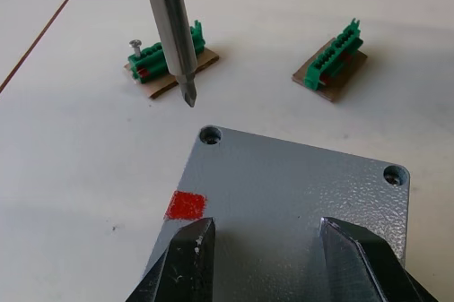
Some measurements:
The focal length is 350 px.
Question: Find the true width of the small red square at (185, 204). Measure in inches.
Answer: 0.4 in

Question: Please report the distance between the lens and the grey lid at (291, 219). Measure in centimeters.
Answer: 10.4 cm

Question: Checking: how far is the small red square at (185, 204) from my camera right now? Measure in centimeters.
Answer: 10.7 cm

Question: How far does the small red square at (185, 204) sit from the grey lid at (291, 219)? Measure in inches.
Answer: 1.3 in

